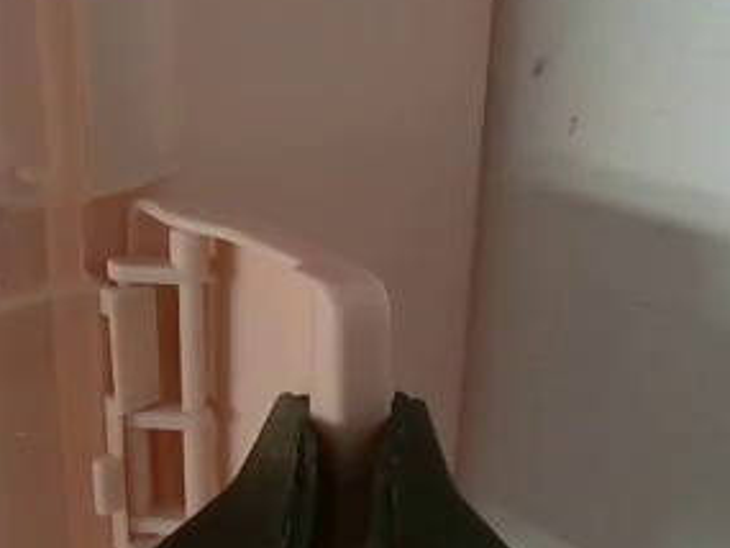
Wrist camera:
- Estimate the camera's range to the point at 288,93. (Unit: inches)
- about 7.5 in
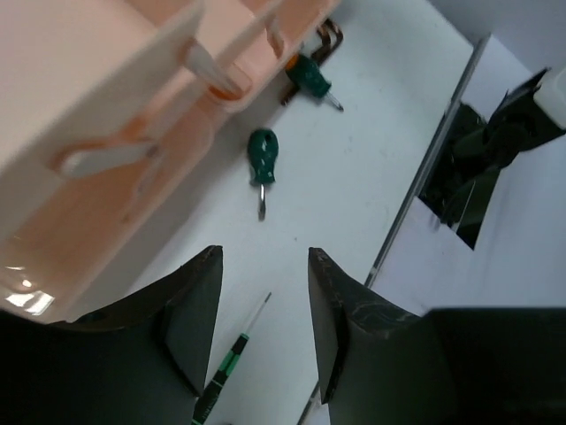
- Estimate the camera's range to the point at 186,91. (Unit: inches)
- about 8.2 in
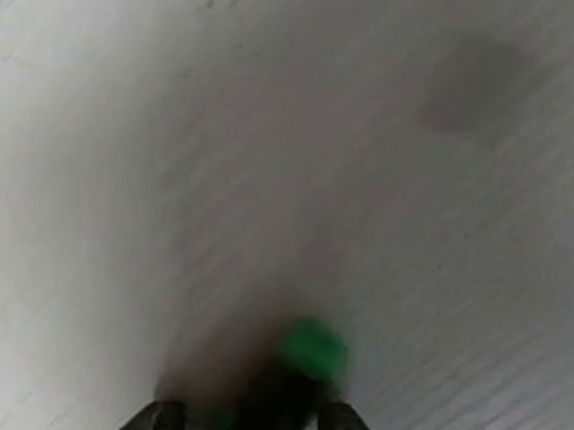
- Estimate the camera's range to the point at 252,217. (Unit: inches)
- about 4.8 in
